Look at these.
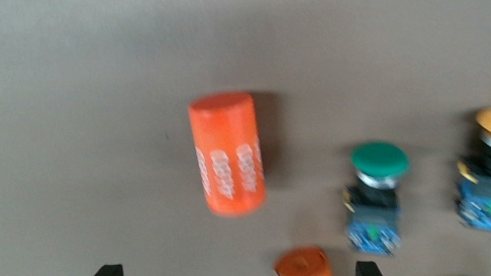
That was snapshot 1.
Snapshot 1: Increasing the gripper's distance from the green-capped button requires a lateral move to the left.
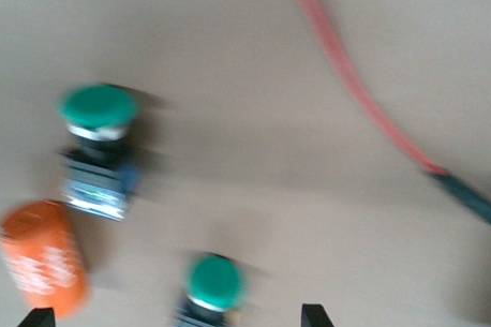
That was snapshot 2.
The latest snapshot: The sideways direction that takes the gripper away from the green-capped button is right.
